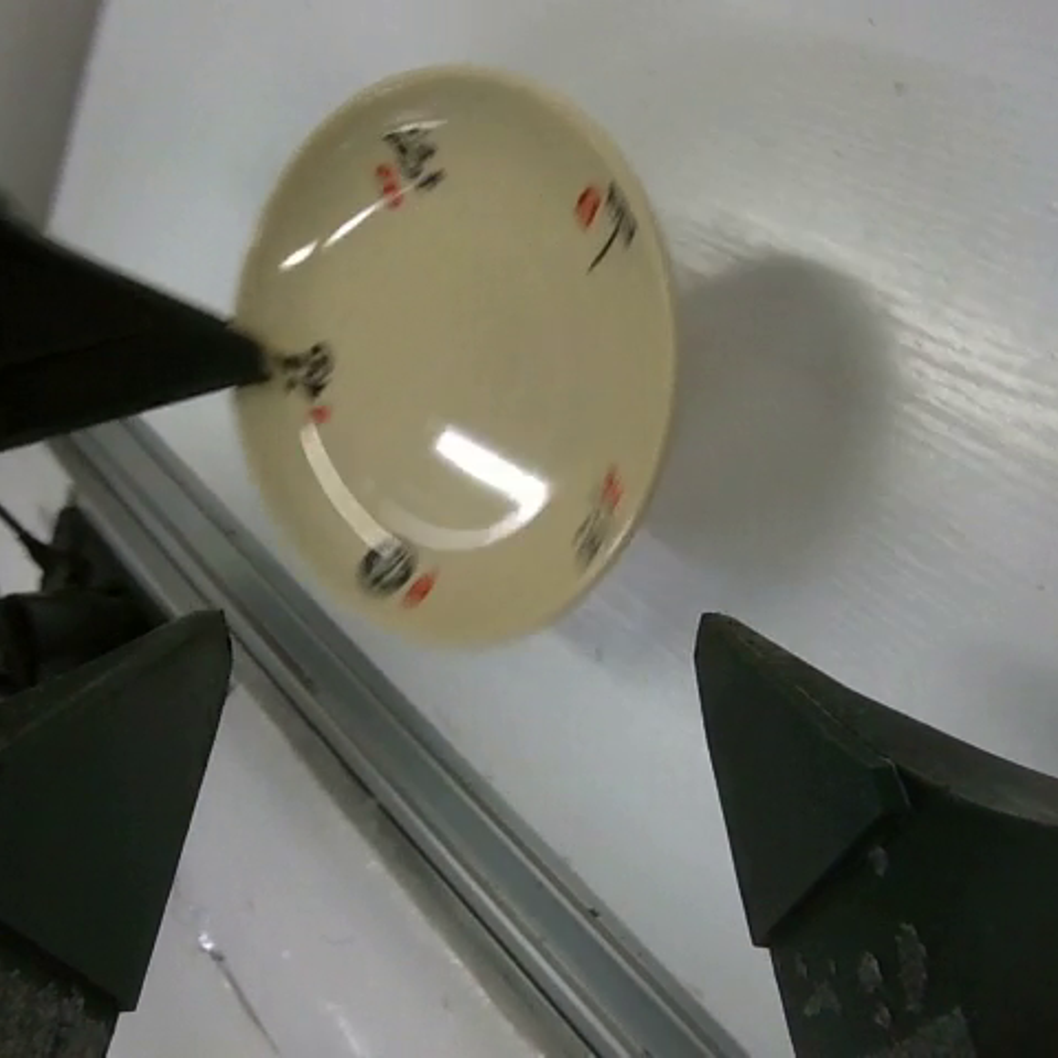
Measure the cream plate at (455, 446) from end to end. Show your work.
Actual size ≈ 14.3 cm
Edges: (450, 642), (463, 69)
Apparent size = √((463 - 450)² + (642 - 69)²) = 573 px
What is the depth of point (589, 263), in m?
0.205
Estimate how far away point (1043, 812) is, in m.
0.066
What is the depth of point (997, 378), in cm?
23.4
